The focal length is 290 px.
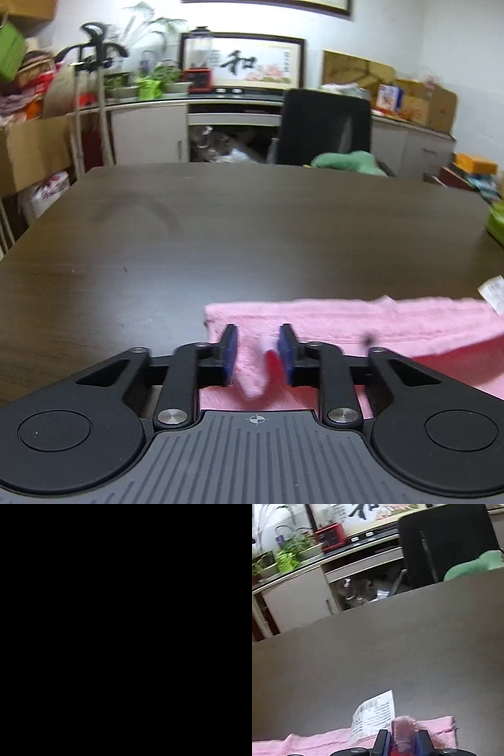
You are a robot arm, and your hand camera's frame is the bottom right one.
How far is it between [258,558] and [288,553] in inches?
13.82

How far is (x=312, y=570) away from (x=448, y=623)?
4.257ft

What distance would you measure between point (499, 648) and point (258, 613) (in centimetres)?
143.6

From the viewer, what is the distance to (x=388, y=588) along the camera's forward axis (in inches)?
64.92

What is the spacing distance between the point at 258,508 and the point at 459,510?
4.434ft

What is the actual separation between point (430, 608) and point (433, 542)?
89.3 cm

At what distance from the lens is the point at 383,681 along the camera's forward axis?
31.2cm

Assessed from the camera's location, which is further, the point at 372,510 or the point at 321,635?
the point at 372,510

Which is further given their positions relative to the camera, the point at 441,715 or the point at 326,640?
the point at 326,640

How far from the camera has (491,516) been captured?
4.427 feet

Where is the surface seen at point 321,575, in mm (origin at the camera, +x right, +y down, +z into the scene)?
(-314, -303, 1569)

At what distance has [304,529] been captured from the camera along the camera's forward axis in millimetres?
1987

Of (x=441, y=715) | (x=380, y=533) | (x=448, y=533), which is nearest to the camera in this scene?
(x=441, y=715)

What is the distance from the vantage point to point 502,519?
1345 millimetres

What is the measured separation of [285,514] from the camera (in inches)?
75.95

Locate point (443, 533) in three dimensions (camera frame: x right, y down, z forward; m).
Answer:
(0.288, -0.444, 1.248)

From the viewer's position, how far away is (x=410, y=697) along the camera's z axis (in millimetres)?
270

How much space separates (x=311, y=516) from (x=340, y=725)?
199.6 cm

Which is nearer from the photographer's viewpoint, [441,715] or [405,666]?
[441,715]

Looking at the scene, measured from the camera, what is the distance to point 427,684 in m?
0.278

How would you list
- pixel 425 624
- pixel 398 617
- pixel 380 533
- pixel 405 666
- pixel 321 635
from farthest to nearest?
1. pixel 380 533
2. pixel 321 635
3. pixel 398 617
4. pixel 425 624
5. pixel 405 666

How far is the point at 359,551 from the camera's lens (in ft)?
5.205

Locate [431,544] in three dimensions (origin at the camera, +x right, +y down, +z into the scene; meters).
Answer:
(0.237, -0.395, 1.271)
